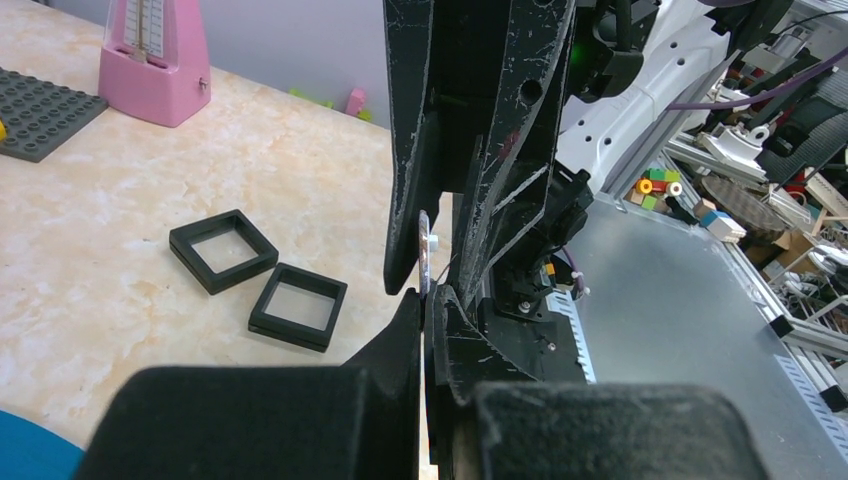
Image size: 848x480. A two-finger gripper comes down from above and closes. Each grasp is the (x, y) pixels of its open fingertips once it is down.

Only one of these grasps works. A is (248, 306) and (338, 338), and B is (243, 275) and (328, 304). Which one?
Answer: A

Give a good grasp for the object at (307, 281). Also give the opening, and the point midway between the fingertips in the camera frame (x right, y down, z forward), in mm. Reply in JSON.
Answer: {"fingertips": [[251, 293], [347, 322]], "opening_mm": 90, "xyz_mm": [-120, 62, 395]}

